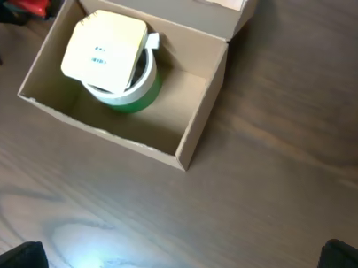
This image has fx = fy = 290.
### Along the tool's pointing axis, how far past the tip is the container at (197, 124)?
Still 8.9 in.

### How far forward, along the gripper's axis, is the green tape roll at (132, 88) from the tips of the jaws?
Looks like 9.8 in.

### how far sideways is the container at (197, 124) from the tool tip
Roughly 0.6 in to the right for the container at (197, 124).

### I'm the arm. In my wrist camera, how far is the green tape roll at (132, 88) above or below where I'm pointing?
0.3 in up relative to the gripper axis.

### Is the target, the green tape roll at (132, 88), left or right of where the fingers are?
I'm going with left.

